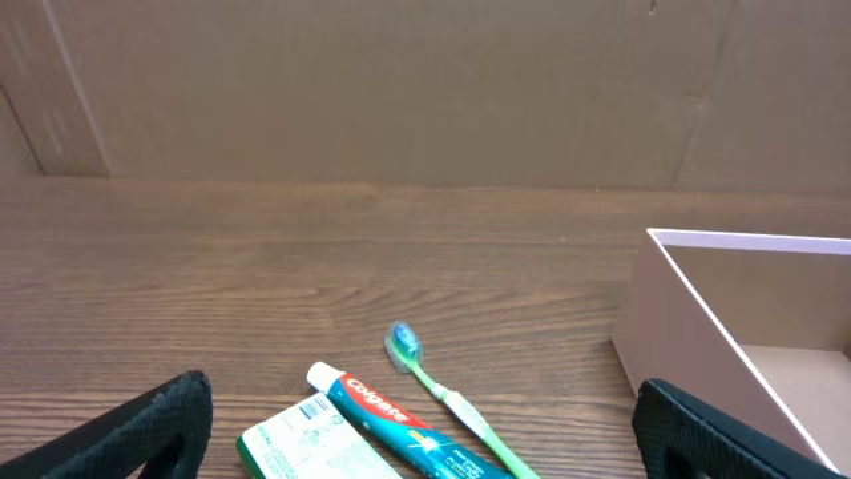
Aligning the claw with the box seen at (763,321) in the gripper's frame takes 26.8 cm to the right and 13.4 cm down.
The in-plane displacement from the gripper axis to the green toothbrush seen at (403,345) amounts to 1.6 cm to the left and 13.8 cm down.
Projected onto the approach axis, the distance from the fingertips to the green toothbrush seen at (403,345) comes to 18.3 cm.
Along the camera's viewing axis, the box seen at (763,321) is 33.9 cm out.
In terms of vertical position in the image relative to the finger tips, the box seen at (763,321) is further up.
